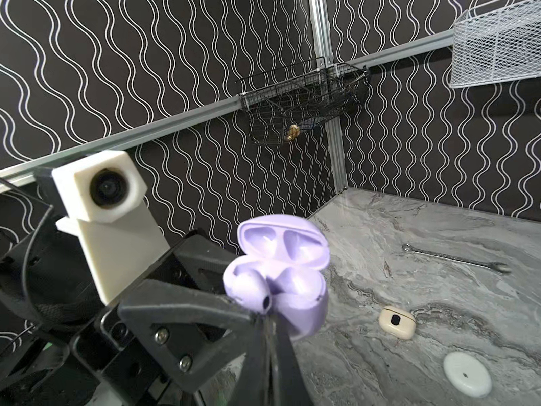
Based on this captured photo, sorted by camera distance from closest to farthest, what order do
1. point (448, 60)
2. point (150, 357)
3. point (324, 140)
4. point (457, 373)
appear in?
point (150, 357)
point (457, 373)
point (448, 60)
point (324, 140)

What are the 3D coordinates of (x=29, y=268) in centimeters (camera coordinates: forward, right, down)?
(15.8, -16.8, 4.3)

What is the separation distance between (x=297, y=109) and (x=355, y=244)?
1.405 feet

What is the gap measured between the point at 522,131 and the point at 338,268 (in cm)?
48.9

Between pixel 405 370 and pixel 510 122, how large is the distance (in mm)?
544

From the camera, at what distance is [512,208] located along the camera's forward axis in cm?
55.8

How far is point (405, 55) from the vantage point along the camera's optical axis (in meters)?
0.57

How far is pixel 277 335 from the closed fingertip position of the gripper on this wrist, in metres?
0.02

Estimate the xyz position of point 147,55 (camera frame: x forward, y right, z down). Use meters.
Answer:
(0.452, -0.249, -0.281)

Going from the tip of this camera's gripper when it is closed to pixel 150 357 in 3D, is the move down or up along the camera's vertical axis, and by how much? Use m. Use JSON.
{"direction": "down", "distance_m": 0.038}

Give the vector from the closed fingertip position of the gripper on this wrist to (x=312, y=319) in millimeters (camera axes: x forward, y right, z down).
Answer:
(-3, 18, -4)

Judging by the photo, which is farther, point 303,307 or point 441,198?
point 441,198

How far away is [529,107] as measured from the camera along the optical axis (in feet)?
1.54

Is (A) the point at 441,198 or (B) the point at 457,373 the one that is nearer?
(B) the point at 457,373

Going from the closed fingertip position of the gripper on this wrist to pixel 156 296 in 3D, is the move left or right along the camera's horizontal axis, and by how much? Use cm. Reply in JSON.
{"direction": "left", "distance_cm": 5.9}

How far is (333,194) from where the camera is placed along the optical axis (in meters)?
0.93

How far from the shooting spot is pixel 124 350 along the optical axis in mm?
127

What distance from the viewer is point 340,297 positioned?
18.69 inches

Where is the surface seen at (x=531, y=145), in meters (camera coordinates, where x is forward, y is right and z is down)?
(0.492, 0.567, -0.117)

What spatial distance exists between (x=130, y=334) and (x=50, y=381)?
115 mm

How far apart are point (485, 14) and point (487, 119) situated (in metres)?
0.24

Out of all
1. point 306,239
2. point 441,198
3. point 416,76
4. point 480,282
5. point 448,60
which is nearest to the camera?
point 306,239

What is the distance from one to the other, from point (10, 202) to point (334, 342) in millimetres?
596

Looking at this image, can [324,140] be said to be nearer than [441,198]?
No

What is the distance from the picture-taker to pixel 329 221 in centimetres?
71.7

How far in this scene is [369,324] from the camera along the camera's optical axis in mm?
414

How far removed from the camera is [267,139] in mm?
676
